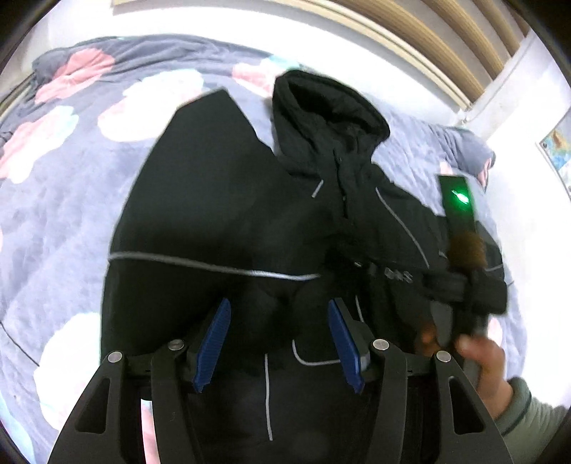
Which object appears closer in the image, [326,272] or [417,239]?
[326,272]

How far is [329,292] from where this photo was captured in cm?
26.4

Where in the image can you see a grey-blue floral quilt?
(71, 161)

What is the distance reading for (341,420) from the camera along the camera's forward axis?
19.2 centimetres

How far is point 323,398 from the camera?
20.1 cm

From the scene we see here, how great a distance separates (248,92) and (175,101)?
17.2cm

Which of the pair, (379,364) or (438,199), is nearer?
(379,364)

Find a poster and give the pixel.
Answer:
(557, 150)

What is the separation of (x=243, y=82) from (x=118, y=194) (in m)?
0.399

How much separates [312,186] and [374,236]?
0.127 metres

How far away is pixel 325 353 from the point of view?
0.748 feet

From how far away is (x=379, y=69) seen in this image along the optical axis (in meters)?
0.528

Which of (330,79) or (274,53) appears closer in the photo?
(330,79)

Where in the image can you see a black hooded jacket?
[321,200]

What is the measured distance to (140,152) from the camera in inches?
10.65

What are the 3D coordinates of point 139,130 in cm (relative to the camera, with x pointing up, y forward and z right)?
(19.2, 28.3, -24.8)

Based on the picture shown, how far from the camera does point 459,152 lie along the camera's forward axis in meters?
0.626

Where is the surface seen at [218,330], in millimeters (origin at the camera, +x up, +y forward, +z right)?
(-43, 98, -31)

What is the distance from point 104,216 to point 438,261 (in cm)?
57.9

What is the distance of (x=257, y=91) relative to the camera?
0.432 metres
